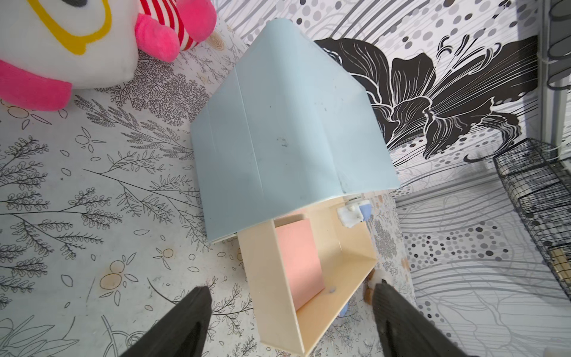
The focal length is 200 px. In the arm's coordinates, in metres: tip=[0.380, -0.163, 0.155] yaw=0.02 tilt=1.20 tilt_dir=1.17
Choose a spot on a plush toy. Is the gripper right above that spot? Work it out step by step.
Plush toy: at (68, 42)
Where the gripper would land: (172, 300)
Offset right in the image: about -0.128 m
Offset up in the image: about 0.137 m
Image right, in the arm's axes = (cos(yaw), sin(yaw)) = (cos(0.02), sin(0.02)) = (1.000, 0.020)
Image up, in the arm's axes = (-sin(yaw), cos(yaw)) = (-0.020, 1.000)
Move = offset right * image right + offset up * image up = -0.128 * (1.000, 0.020) + 0.137 * (-0.020, 1.000) = (-0.131, 0.134) m
New position = tip + move = (0.380, -0.163) + (-0.131, 0.134) = (0.249, -0.029) m
Distance to move = sqrt((-0.131)^2 + 0.134^2) = 0.187 m
Lined up (within 0.02 m)? 0.187 >= 0.02, so no
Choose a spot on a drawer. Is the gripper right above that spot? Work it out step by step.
Drawer: at (290, 330)
Where the gripper would land: (172, 300)
Offset right in the image: about 0.051 m
Offset up in the image: about -0.018 m
Image right, in the arm's axes = (cos(yaw), sin(yaw)) = (cos(0.02), sin(0.02)) = (1.000, 0.020)
Image up, in the arm's axes = (-sin(yaw), cos(yaw)) = (-0.020, 1.000)
Move = offset right * image right + offset up * image up = 0.051 * (1.000, 0.020) + (-0.018) * (-0.020, 1.000) = (0.051, -0.017) m
New position = tip + move = (0.380, -0.163) + (0.051, -0.017) = (0.431, -0.180) m
Distance to move = sqrt(0.051^2 + (-0.017)^2) = 0.054 m
Lined up (within 0.02 m)? 0.054 >= 0.02, so no
